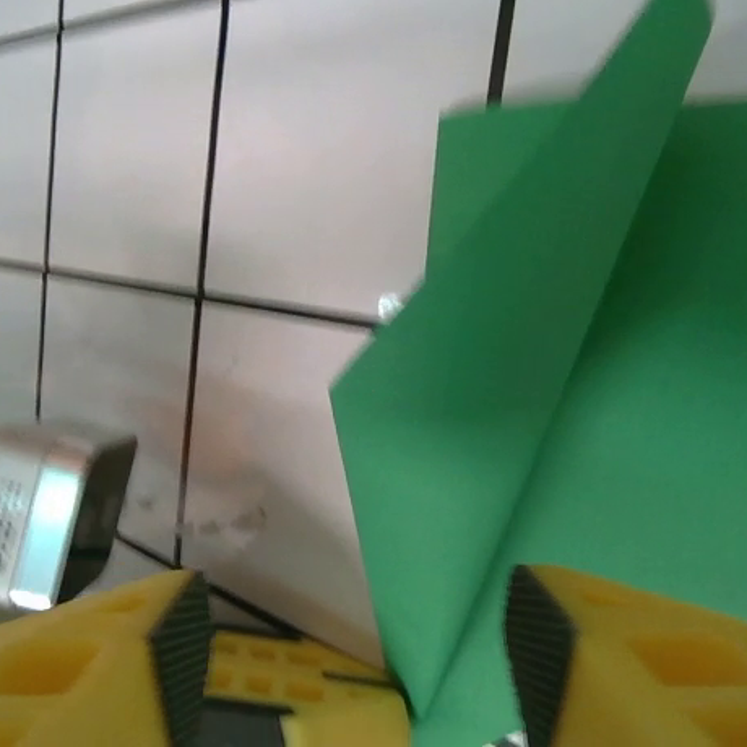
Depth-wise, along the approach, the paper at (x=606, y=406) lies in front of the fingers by 57 millimeters.
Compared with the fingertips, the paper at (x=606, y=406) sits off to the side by 57 millimeters to the right.
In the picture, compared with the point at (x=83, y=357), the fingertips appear lower.
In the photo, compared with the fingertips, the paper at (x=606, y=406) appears higher.
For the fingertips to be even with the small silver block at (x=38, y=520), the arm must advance 47 millimeters.
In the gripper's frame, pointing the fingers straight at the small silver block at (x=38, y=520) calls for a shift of 73 millimeters to the left and 25 millimeters down.
